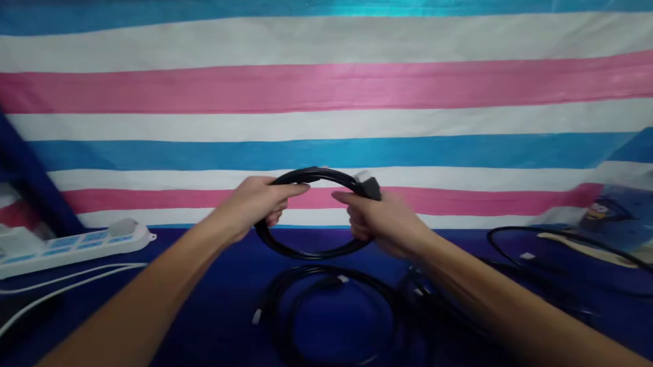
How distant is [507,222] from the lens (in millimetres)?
540

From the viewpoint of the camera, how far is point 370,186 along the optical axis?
0.736ft

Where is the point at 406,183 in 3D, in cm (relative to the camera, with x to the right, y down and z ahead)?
(15.2, 0.1, 45.4)

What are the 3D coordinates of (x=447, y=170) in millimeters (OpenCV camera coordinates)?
(221, -31, 452)

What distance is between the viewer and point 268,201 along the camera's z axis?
186 mm

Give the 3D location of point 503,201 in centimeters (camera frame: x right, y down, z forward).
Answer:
(33.3, 5.0, 47.9)

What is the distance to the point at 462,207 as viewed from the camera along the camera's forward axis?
47.2cm

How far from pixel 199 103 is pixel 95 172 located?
11.55 inches

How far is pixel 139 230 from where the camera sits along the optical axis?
331mm

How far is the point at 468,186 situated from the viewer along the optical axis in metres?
0.46

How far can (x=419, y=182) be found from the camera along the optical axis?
1.495 ft

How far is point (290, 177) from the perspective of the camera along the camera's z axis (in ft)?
0.74

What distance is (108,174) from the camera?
1.125 ft
